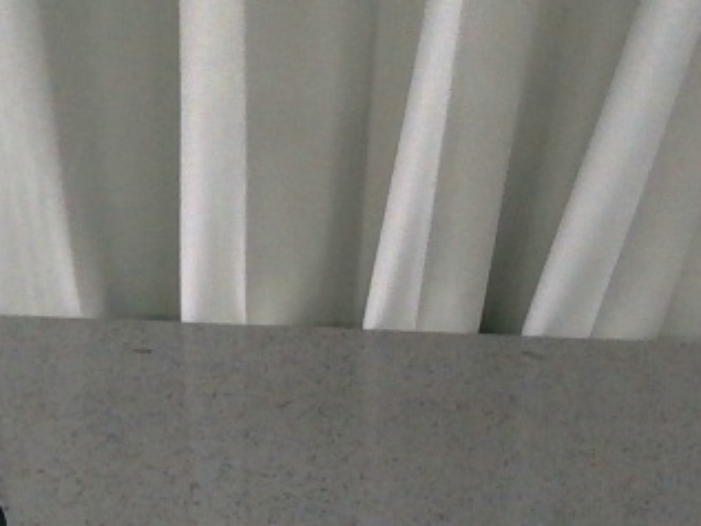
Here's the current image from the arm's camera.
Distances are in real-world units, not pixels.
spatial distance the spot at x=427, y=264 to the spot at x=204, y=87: 195 mm.
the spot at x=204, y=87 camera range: 544 mm.
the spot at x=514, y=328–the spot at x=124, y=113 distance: 325 mm.
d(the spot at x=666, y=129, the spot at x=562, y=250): 103 mm.
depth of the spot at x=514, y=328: 679 mm.
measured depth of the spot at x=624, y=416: 582 mm.
